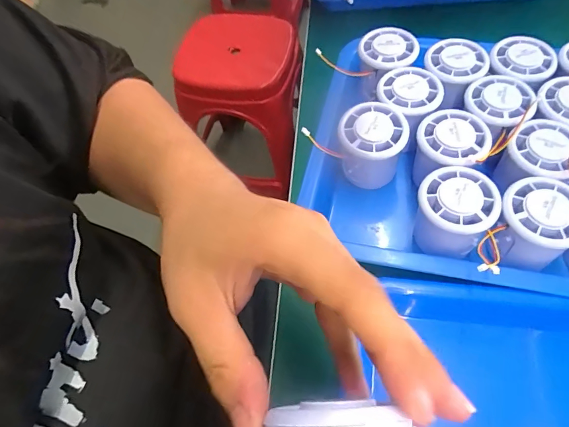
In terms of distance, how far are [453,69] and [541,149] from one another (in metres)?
0.11

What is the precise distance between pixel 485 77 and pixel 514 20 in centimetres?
23.2

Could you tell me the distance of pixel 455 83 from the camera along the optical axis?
325 millimetres

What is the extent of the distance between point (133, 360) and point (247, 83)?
2.362ft

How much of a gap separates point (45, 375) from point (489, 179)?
0.31 m

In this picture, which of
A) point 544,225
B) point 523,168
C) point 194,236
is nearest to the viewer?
point 194,236

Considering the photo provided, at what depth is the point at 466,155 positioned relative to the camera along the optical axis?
279 mm

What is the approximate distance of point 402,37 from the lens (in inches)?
13.87

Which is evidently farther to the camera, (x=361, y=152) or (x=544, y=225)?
(x=361, y=152)

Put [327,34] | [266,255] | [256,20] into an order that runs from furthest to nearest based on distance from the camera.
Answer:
[256,20]
[327,34]
[266,255]

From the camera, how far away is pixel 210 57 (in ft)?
3.23

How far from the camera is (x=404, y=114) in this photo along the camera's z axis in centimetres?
31.0

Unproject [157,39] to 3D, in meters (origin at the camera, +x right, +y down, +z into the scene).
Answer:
(-0.323, -0.448, 1.029)

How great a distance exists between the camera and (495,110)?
0.30m

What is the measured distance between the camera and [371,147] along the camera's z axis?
297 mm

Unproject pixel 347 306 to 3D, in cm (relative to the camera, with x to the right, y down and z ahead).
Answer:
(2.4, 3.5, 14.1)

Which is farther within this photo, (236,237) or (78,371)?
(78,371)

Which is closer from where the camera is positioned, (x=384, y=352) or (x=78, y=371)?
(x=384, y=352)

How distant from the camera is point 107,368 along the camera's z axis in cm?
28.5

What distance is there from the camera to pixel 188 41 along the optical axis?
1011mm

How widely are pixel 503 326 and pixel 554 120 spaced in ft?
0.55

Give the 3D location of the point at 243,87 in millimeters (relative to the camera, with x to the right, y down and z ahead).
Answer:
(-89, -287, 893)

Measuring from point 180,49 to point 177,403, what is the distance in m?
0.95
